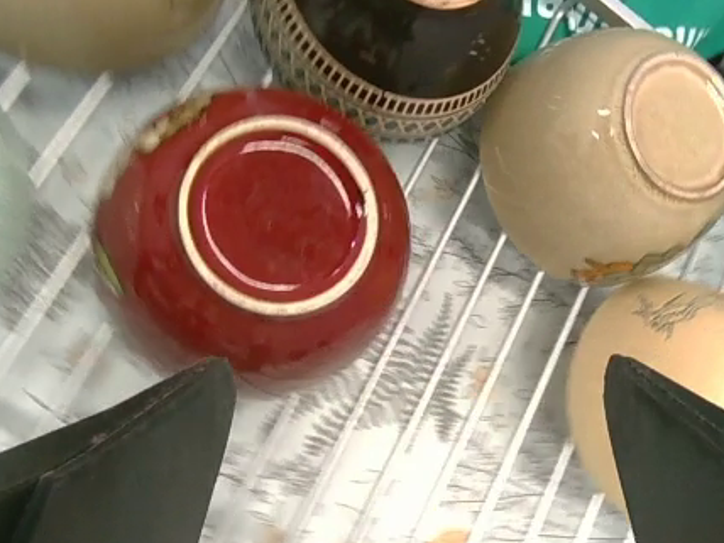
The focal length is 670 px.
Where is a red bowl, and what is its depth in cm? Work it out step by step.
Pixel: (251, 225)
Edges: (107, 182), (401, 283)
Size in pixels = √((401 - 107)² + (283 - 182)²) = 311 px
Physical size ≈ 9.5 cm
Depth = focal length · physical size / size in pixels = 670 · 9.5 / 311 = 20.5 cm
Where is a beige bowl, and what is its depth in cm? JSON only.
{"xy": [613, 137], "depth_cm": 24.2}
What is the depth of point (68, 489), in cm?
8.1
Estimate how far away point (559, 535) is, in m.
0.332
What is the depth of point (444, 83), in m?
0.244
